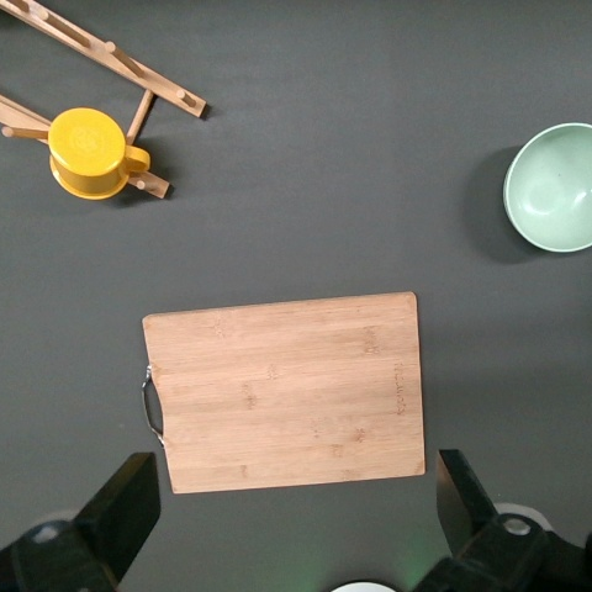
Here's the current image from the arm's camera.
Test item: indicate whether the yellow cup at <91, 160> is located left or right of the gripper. left
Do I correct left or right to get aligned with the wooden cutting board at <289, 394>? left
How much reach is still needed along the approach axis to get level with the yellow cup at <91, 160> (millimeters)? 305 millimeters
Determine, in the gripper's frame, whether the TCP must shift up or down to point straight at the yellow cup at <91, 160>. up
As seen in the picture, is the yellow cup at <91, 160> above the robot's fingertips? yes
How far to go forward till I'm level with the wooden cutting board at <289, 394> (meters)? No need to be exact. 0.42 meters
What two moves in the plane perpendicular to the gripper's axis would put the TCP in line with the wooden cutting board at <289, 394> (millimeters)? left 40 millimeters, down 90 millimeters
